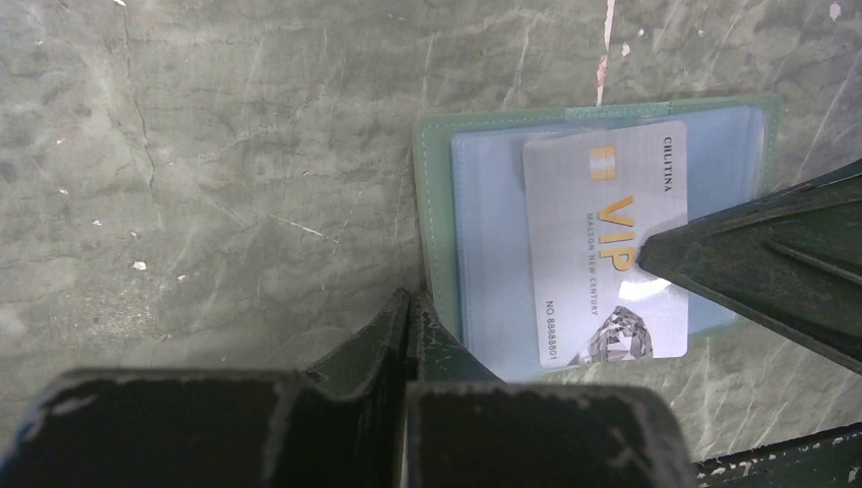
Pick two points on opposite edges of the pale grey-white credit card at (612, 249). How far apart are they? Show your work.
Physical span ≈ 8.7 cm
Edge pixels: (603, 131), (622, 359)
Apparent span = √((622 − 603)² + (359 − 131)²) = 229 px
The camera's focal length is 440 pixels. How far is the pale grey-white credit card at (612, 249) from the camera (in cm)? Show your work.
Depth = focal length × physical span / apparent span = 440 × 8.7 / 229 = 16.7 cm
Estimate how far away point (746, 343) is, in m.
0.222
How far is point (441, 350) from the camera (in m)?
0.092
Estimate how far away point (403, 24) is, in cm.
13.2
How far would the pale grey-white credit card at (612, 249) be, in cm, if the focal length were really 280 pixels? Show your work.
Depth = focal length × physical span / apparent span = 280 × 8.7 / 229 = 10.6 cm
